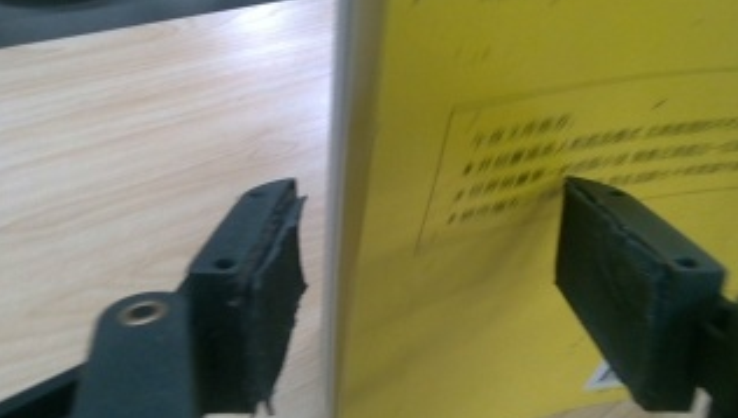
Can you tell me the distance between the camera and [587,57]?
0.092 metres

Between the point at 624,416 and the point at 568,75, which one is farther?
the point at 624,416

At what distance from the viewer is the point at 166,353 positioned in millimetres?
62

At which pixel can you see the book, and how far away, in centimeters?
[606,82], 9.8 centimeters

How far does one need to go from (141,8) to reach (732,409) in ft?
6.114

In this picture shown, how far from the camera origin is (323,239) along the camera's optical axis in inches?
10.05

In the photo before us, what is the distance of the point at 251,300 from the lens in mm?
74

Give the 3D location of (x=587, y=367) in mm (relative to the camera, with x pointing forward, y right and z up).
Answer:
(184, 79, -57)

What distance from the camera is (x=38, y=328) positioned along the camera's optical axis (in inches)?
8.27

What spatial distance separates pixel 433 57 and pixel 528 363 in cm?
12.2

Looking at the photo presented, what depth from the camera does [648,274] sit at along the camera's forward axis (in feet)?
0.232

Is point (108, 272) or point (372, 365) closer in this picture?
point (372, 365)

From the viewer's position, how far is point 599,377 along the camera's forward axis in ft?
0.628

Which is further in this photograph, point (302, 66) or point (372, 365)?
point (302, 66)

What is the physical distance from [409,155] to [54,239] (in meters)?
0.216

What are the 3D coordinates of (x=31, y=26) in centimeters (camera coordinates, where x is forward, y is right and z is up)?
(148.0, -99.5, 53.8)

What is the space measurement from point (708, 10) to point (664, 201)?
0.053 m

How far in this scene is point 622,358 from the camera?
7.9 cm
